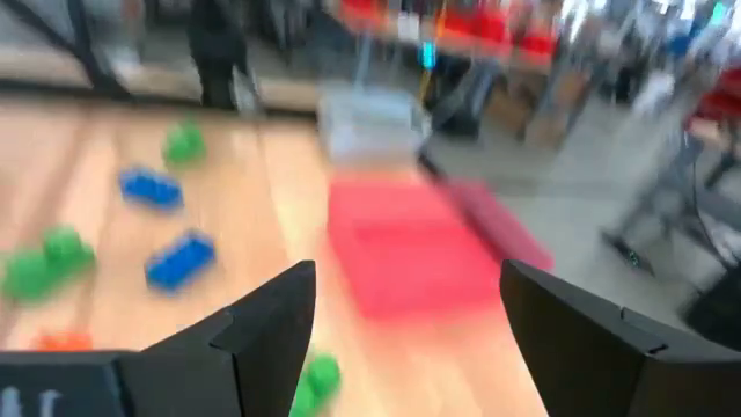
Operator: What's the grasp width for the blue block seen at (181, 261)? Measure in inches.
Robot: I'd say 1.3 in.
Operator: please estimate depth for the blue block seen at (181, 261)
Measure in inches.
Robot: It's about 13.9 in away.
